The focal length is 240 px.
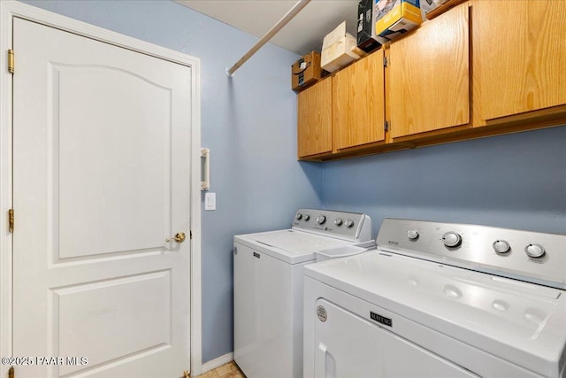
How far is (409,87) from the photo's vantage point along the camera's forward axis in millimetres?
1350

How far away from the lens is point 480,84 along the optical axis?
1104mm

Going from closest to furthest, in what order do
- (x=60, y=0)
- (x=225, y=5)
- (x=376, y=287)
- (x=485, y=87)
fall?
(x=376, y=287), (x=485, y=87), (x=60, y=0), (x=225, y=5)

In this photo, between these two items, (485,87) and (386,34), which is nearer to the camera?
(485,87)

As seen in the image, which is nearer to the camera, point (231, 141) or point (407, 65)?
point (407, 65)

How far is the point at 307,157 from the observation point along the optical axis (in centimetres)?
215

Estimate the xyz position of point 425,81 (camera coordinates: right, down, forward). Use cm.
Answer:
(75, -56, 128)

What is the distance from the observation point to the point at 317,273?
103 cm

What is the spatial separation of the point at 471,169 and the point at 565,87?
57cm

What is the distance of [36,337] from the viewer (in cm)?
125

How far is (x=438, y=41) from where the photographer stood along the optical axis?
122 centimetres

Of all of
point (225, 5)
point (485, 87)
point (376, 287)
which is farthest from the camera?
point (225, 5)

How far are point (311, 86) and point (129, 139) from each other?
144 cm

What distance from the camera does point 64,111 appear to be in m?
1.30

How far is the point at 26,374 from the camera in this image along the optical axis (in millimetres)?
1223

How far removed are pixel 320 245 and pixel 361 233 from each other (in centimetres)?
29

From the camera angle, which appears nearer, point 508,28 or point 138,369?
point 508,28

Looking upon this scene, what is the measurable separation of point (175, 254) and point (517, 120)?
1991 mm

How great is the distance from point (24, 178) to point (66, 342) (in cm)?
89

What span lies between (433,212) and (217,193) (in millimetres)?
1479

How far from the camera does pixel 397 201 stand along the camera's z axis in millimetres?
1761

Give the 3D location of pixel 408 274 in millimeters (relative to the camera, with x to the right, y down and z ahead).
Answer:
(522, 358, 1015)

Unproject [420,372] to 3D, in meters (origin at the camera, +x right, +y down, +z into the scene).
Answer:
(0.39, 0.52, 0.69)
